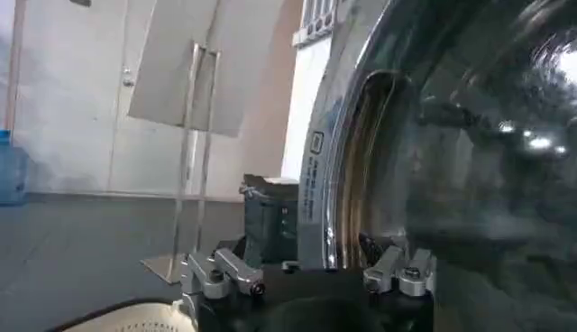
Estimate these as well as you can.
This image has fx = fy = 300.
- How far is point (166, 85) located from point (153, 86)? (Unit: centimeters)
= 6
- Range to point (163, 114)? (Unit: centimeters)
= 147
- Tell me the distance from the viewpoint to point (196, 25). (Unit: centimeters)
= 139
